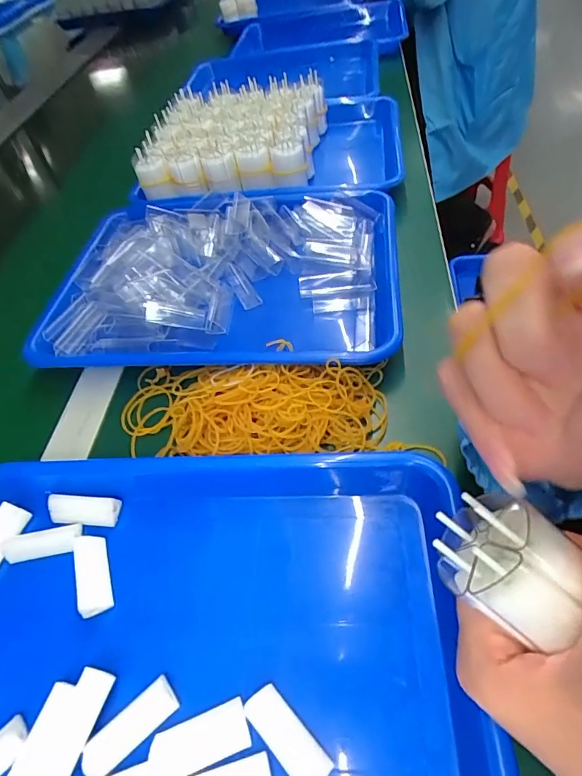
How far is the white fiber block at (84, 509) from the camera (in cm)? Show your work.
Opposite edges: (47, 508), (119, 513)
Physical span ≈ 4.9 cm
Span in the image = √((119 − 47)² + (513 − 508)²) = 72 px
Focal length ≈ 440 px
Distance from the camera = focal length × physical span ÷ span in the image = 440 × 4.9 ÷ 72 = 29.9 cm
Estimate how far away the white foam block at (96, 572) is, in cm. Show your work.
Opposite edges: (90, 535), (96, 615)
Physical span ≈ 4.9 cm
Span in the image = √((96 − 90)² + (615 − 535)²) = 80 px
Distance from the camera = focal length × physical span ÷ span in the image = 440 × 4.9 ÷ 80 = 26.9 cm
